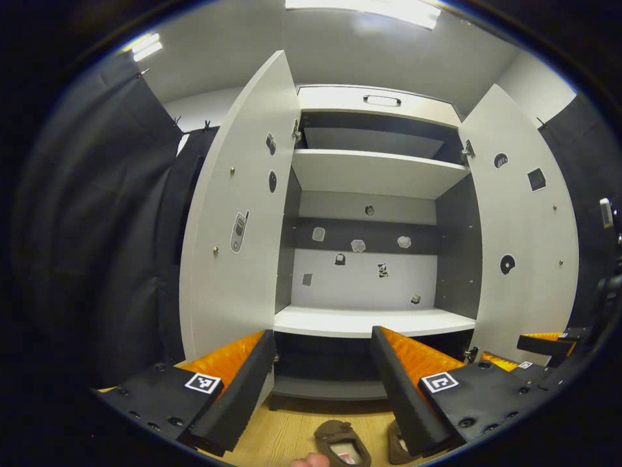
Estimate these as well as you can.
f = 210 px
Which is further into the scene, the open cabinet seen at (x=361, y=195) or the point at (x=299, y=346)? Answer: the open cabinet seen at (x=361, y=195)
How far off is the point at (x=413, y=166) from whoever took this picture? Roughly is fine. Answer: 19 in
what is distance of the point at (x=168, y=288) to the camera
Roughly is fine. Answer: 31 in
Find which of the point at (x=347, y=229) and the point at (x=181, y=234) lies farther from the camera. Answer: the point at (x=181, y=234)
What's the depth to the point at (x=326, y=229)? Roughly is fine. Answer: 29 in
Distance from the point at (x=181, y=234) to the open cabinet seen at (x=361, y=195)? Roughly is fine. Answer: 34 in
